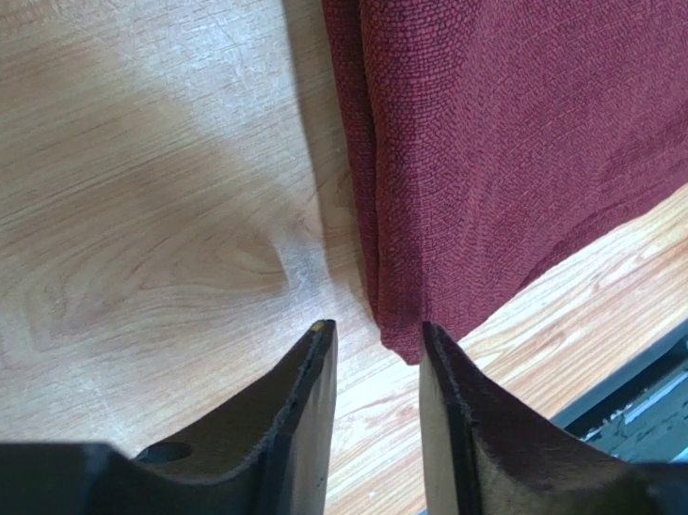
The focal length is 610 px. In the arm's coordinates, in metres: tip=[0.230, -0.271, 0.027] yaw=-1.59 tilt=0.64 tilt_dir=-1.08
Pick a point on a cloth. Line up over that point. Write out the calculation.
Cloth: pixel (579, 55)
Going straight down, the gripper lands at: (335, 294)
Error right in the image ≈ 0.071 m
Error up in the image ≈ 0.055 m
Image right, in the arm's axes = (cos(yaw), sin(yaw)) = (cos(-1.59), sin(-1.59)) = (-0.019, -1.000)
Image up, in the arm's axes = (-sin(yaw), cos(yaw)) = (1.000, -0.019)
Move = error right × image right + error up × image up = 0.071 × (-0.019, -1.000) + 0.055 × (1.000, -0.019) = (0.054, -0.072) m
Goal = tip + move = (0.230, -0.271) + (0.054, -0.072) = (0.284, -0.343) m
Length of the move = √(0.054² + (-0.072)²) = 0.090 m
Lined up already (within 0.02 m)? 0.090 ≥ 0.02, so no
